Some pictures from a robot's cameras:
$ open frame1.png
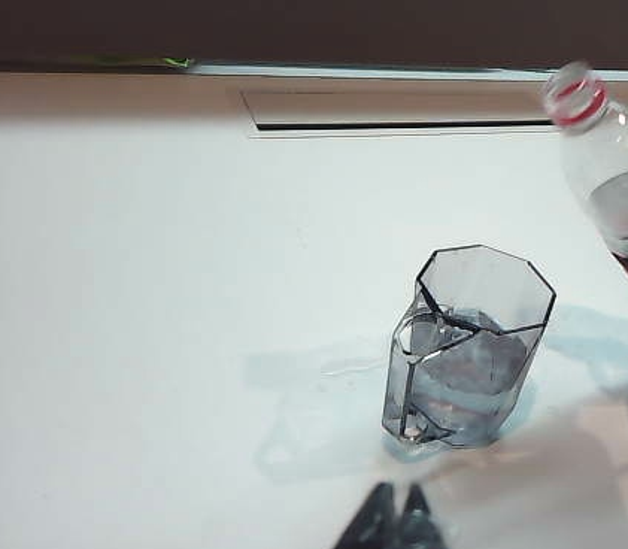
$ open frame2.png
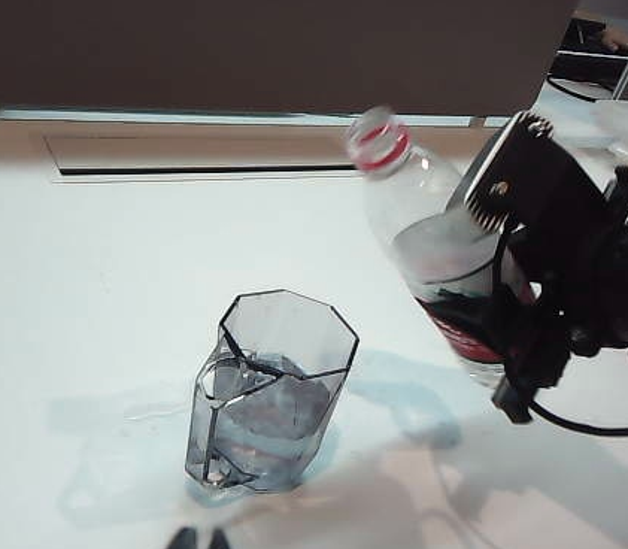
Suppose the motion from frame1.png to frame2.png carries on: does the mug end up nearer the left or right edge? left
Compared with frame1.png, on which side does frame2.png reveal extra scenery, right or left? right
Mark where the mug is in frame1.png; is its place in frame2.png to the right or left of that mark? left
